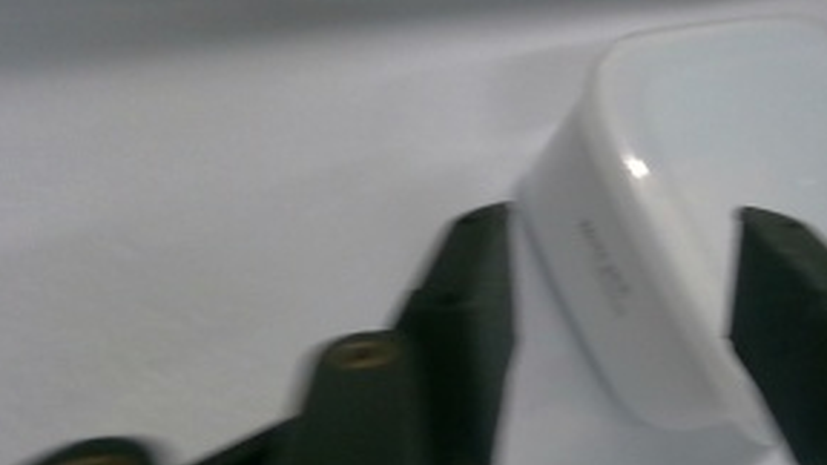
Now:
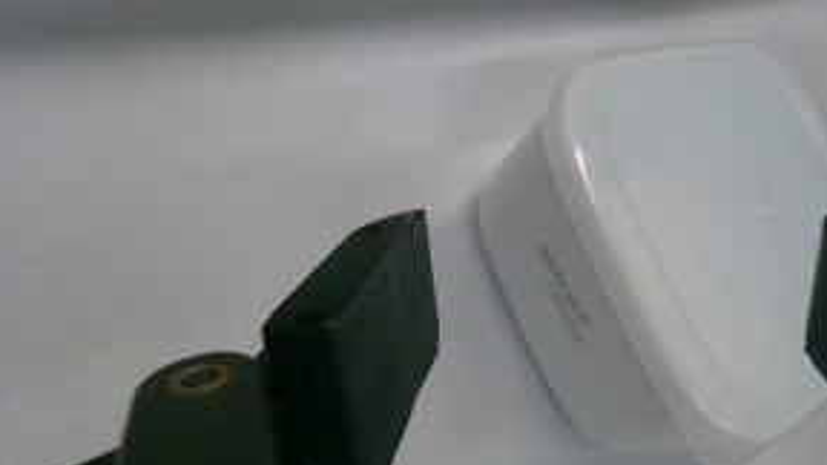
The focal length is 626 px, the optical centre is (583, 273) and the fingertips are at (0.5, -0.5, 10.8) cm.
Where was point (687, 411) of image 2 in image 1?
[729, 383]
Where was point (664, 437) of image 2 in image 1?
[707, 411]
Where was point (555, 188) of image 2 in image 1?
[594, 170]
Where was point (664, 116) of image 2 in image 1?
[704, 95]
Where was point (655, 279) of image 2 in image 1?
[694, 251]
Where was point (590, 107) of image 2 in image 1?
[626, 89]
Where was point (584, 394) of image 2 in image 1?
[630, 369]
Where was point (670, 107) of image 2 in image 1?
[709, 85]
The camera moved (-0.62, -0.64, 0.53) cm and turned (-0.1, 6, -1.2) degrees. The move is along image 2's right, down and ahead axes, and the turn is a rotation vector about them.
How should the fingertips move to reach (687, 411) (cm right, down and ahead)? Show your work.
In image 1: (729, 383)
Lens distortion: small
Without the rotation = (729, 383) rotated by (0.1, -6, 1.2) degrees = (659, 382)
Shift in y = 382 - 411 = -29 px
Pixels from centre = 382 - 273 = 109 px
Depth = (focal length * move down - pixels from centre * move ahead) / shift = (626 * (-0.64) - 109 * 0.53) / (-29) = (-400.64 - 57.77) / (-29) = -458.41 / (-29) = 15.8 cm
Right of the camera = (x - centre x) * depth / focal length = (687 - 583) * 15.8 / 626 = 2.6 cm
Down from the camera = (y - centre y) * depth / focal length = (411 - 273) * 15.8 / 626 = 3.5 cm
Offset = (right, down, depth) - fingertips = (2.6, 3.5, 15.8) - (0.5, -0.5, 10.8) = (2.1, 4.0, 5.0) cm
If I closed now, would that point be between the fingertips? no
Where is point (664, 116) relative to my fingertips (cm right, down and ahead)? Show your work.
In image 1: (704, 95)
Lens distortion: small
Without the rotation = (704, 95) rotated by (0.1, -6, 1.2) degrees = (641, 98)
Shift in x = 641 - 664 = -23 px
Pixels from centre = 641 - 583 = 58 px
Depth = (focal length * move right - pixels from centre * move ahead) / shift = (626 * (-0.62) - 58 * 0.53) / (-23) = (-388.12 - 30.74) / (-23) = -418.86 / (-23) = 18.2 cm
Right of the camera = (x - centre x) * depth / focal length = (664 - 583) * 18.2 / 626 = 2.4 cm
Down from the camera = (y - centre y) * depth / focal length = (116 - 273) * 18.2 / 626 = -4.6 cm
Offset = (right, down, depth) - fingertips = (2.4, -4.6, 18.2) - (0.5, -0.5, 10.8) = (1.9, -4.1, 7.4) cm
If I closed now, would that point be between the fingertips? no
